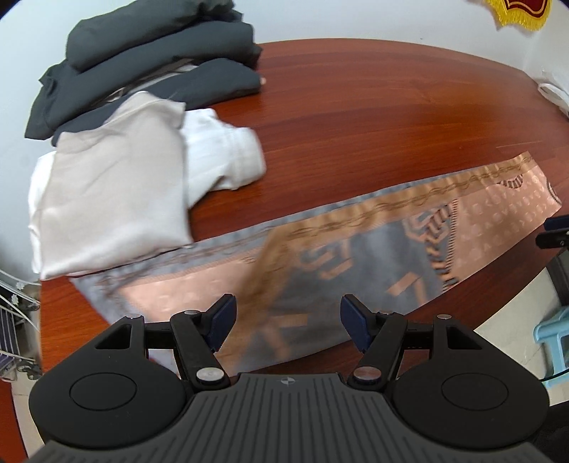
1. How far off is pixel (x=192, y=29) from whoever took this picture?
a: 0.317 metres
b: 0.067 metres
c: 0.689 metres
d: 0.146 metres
a
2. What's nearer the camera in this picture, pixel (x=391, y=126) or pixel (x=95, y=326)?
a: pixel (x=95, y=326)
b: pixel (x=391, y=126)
a
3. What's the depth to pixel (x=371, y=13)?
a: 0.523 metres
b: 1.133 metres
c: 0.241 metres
a
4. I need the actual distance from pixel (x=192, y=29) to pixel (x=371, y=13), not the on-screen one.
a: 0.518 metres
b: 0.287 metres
a
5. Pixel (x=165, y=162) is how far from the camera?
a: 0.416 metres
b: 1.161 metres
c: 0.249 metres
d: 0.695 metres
c
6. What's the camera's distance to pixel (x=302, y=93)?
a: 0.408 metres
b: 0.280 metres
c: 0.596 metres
a
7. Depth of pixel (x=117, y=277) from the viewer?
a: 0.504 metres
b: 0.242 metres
b
